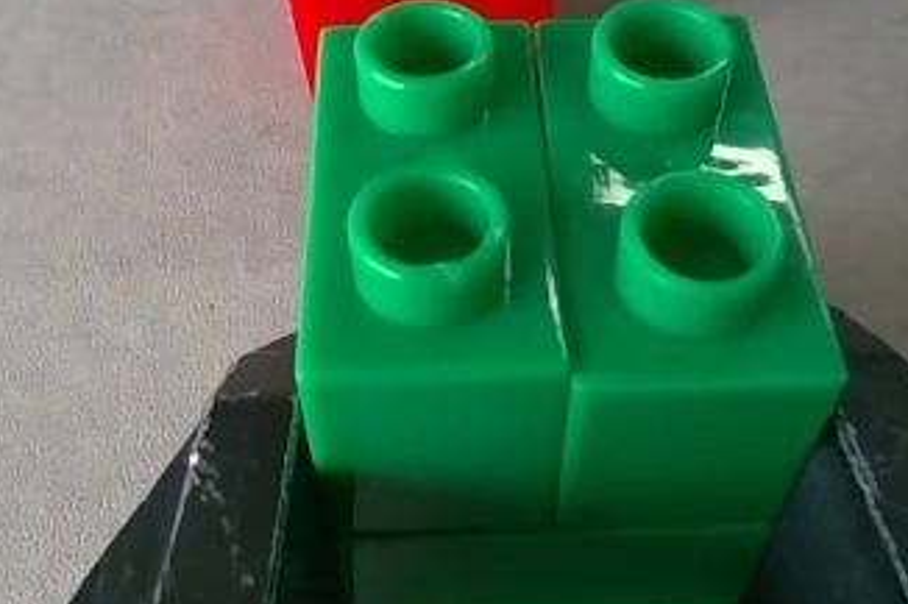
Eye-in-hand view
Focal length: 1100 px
How far off is the green cube at (430,338) from whoever took this picture?
1. 6.8 centimeters
2. 14.7 centimeters
1. 6.8 centimeters
Grasp planning: width of the green cube at (430,338)?
1. 1.6 centimeters
2. 5.4 centimeters
3. 2.9 centimeters
1. 1.6 centimeters
Longest side of the green cube at (430,338) — how long?
1. 6.8 centimeters
2. 3.9 centimeters
2. 3.9 centimeters
